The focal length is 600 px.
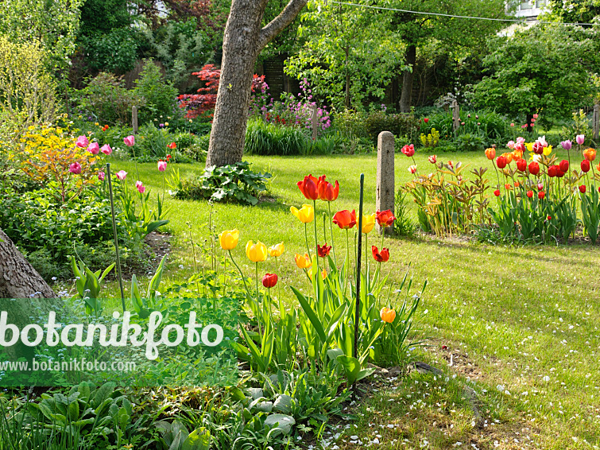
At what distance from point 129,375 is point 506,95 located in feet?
48.5

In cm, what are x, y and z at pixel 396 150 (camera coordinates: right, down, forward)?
(222, -171, 1382)

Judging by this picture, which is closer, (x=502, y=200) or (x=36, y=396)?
(x=36, y=396)

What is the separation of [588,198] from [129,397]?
514 centimetres

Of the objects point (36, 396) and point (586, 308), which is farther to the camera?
point (586, 308)

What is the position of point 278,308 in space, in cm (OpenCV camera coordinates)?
(-12, 47, 345)

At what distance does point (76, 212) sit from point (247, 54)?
11.4 ft

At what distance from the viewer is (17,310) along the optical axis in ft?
9.70

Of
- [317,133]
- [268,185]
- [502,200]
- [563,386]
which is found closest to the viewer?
[563,386]

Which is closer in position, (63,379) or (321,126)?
(63,379)

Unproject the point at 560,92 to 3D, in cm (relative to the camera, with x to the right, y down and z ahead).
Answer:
(658, -334, 1499)

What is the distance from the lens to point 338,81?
16579mm

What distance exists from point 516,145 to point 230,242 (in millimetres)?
3707

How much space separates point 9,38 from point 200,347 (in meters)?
10.7

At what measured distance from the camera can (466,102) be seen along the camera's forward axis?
19.9m

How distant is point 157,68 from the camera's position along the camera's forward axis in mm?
15622

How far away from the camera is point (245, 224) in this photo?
22.1ft

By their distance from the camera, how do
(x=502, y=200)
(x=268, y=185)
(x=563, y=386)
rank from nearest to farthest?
(x=563, y=386)
(x=502, y=200)
(x=268, y=185)

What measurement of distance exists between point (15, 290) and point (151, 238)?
10.1 ft

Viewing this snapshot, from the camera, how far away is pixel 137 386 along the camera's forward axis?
2.71 metres

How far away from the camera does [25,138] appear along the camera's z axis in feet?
21.2

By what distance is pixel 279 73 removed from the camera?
19678 millimetres

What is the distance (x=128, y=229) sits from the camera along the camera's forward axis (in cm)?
542
